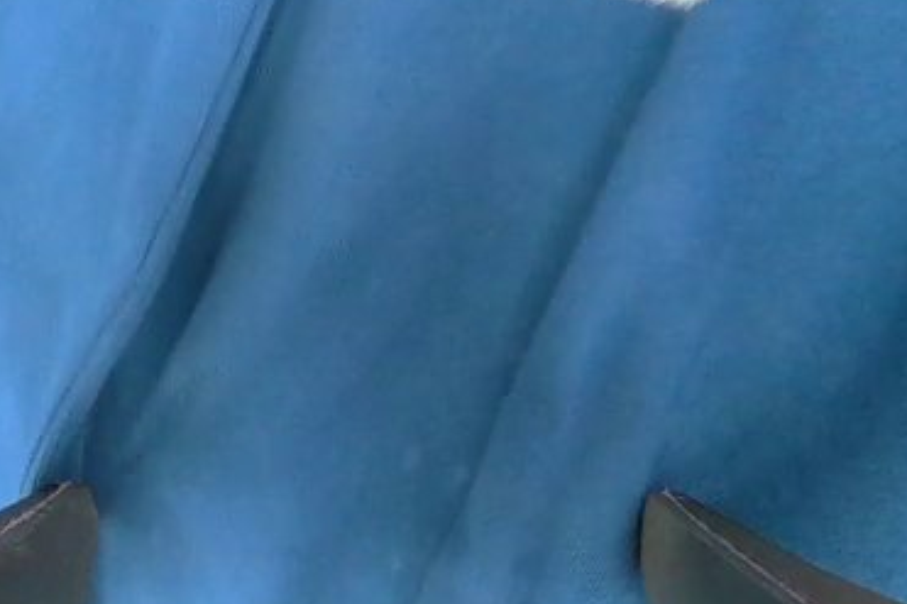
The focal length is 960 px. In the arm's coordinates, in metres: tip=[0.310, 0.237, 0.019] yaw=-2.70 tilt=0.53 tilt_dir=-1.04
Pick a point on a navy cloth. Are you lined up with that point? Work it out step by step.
Navy cloth: pixel (380, 250)
Where the gripper would land: (357, 510)
Offset right in the image ~ 0.004 m
Offset up in the image ~ 0.041 m
Image right, in the arm's axes = (cos(yaw), sin(yaw)) = (cos(-2.70), sin(-2.70)) = (-0.904, -0.427)
Image up, in the arm's axes = (-sin(yaw), cos(yaw)) = (0.427, -0.904)
Move = offset right * image right + offset up * image up = 0.004 * (-0.904, -0.427) + 0.041 * (0.427, -0.904) = (0.014, -0.039) m
Target = tip + move = (0.310, 0.237) + (0.014, -0.039) = (0.324, 0.198) m
Distance to move = sqrt(0.014**2 + (-0.039)**2) = 0.041 m
Lined up (within 0.02 m)? 0.041 >= 0.02, so no
